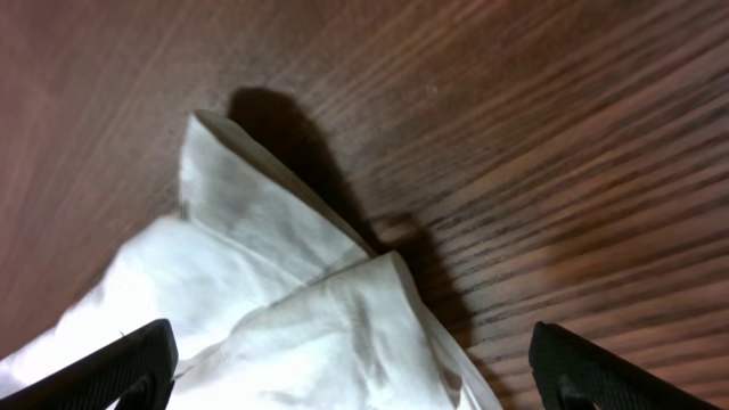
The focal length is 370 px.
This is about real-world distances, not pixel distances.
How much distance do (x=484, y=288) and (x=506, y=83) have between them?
2.42 inches

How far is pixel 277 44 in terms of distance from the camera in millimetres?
105

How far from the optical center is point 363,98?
4.04 inches

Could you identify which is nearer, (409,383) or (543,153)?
(543,153)

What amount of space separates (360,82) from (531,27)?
0.142 ft

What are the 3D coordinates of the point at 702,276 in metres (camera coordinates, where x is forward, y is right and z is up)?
(0.089, 0.083, -0.018)

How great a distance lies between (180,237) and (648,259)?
0.453ft

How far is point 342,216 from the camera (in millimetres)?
123

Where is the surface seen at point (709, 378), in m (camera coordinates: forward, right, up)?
(0.100, 0.095, -0.048)

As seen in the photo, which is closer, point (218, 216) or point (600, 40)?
point (600, 40)

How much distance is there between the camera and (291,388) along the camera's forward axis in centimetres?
13.8

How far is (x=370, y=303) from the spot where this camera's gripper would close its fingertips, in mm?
19

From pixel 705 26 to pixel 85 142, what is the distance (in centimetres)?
20.6

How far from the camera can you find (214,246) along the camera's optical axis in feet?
0.40

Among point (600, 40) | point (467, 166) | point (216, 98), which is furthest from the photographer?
point (216, 98)

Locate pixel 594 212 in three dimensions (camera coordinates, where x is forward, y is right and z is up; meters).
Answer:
(0.092, 0.059, -0.002)

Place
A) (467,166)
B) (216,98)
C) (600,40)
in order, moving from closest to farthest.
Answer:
(600,40) < (467,166) < (216,98)

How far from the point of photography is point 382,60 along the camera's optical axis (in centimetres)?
9.6

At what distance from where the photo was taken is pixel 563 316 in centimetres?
10.8

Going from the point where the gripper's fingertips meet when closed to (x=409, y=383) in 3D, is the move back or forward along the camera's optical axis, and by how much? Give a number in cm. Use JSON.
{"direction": "forward", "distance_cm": 1.9}

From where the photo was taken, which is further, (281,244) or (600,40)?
(281,244)

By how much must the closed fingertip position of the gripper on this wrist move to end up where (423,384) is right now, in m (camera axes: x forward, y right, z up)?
(0.018, 0.019, -0.020)

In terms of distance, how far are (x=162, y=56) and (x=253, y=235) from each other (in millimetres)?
68

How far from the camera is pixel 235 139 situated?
0.11 metres

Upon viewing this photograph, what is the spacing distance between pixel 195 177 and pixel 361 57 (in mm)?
60

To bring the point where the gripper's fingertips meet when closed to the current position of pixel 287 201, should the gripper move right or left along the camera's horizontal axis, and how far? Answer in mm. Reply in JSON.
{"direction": "left", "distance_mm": 22}

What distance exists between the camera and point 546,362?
0.09 meters
